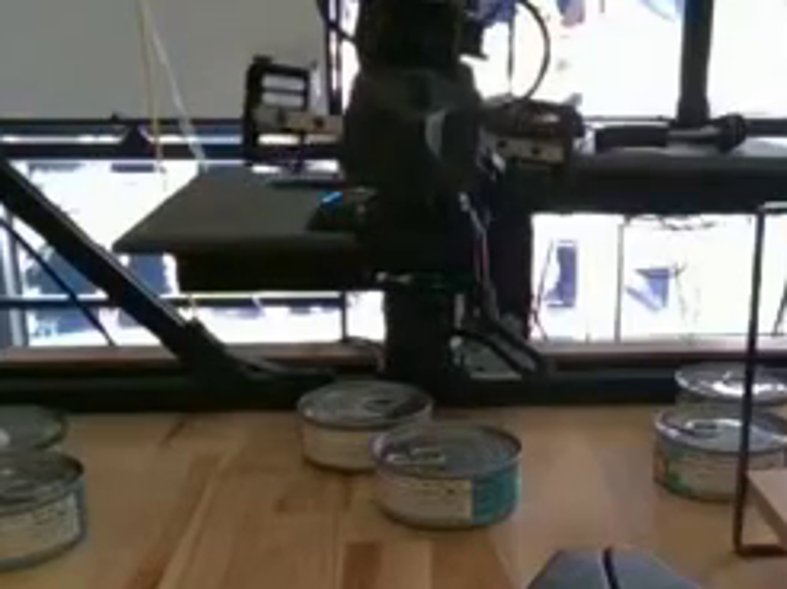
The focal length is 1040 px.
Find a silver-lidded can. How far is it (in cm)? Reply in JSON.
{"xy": [350, 411], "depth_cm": 67.1}
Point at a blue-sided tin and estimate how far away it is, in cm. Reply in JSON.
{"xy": [1, 520], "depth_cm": 51.5}
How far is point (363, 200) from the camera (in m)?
0.71
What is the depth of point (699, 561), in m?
0.54
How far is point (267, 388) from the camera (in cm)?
75.9
